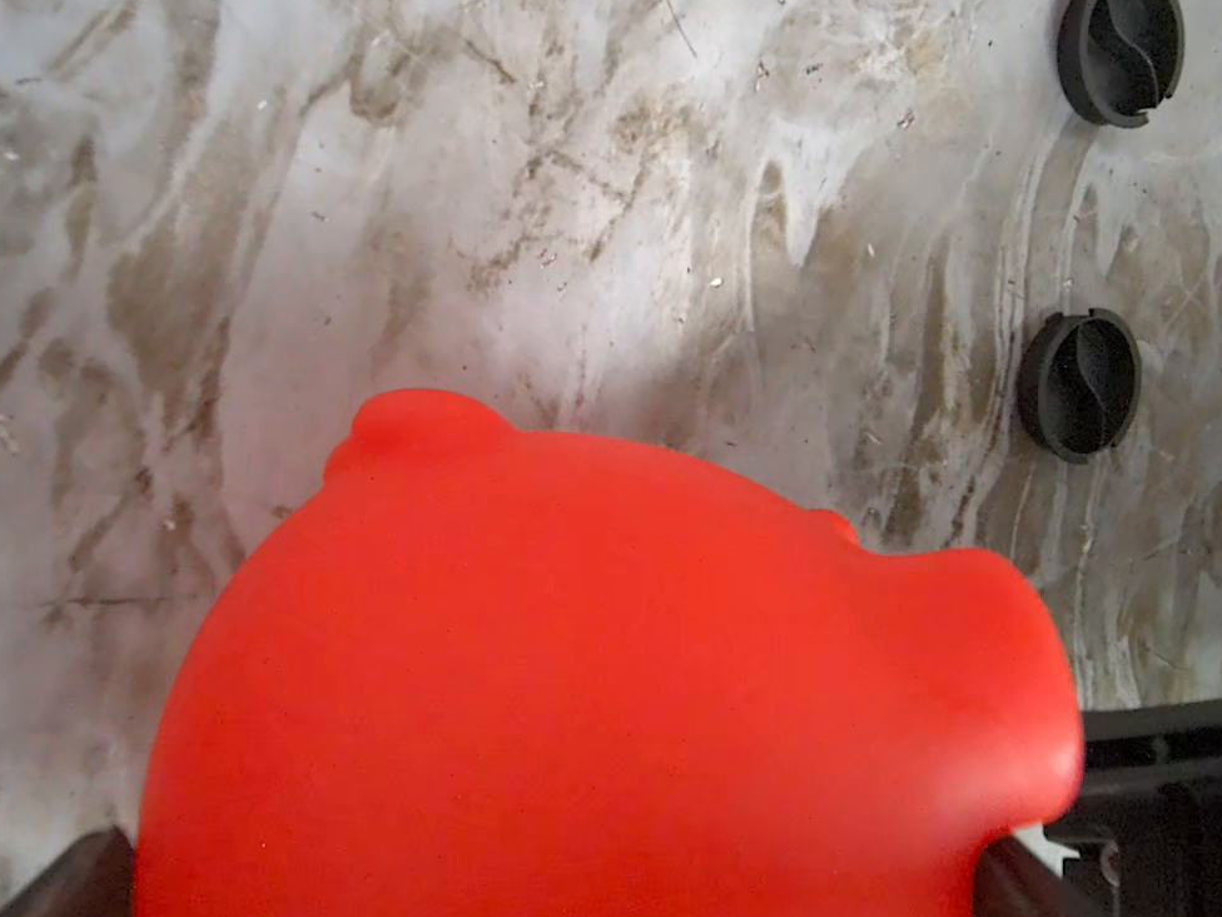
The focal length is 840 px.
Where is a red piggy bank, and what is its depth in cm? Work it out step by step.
Position in the image: (596, 757)
Edges: (153, 753), (1079, 753)
Apparent size = 1079 − 153 = 926 px
Physical size ≈ 9.2 cm
Depth = focal length × physical size / apparent size = 840 × 9.2 / 926 = 8.3 cm
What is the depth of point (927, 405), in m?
0.20
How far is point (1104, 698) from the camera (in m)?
0.23
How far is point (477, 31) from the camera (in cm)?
15.2
